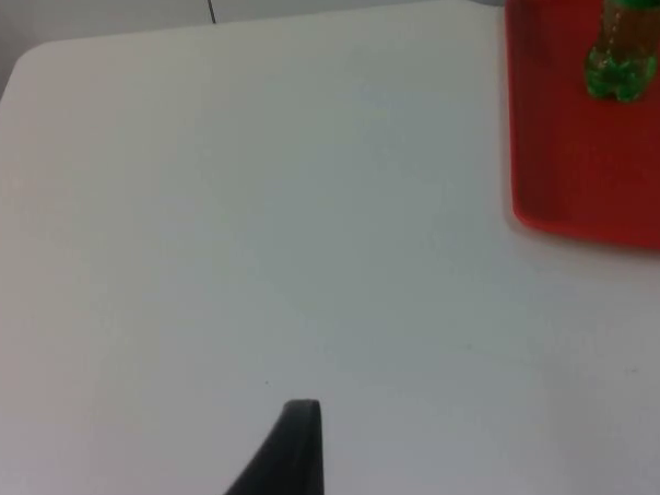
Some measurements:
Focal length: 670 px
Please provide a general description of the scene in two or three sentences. The photo looks down on a mostly bare, pale white or grey tabletop. A red tray, cut off by the edge of the frame, lies at the upper right with a translucent green bottle on it. A dark part, apparently belonging to the gripper, protrudes from the bottom edge.
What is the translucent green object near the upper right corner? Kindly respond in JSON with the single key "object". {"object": "bottle"}
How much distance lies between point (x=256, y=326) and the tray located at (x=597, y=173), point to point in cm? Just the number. 30.3
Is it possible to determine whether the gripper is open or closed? No, too little of the gripper is visible to determine whether it is open or closed.
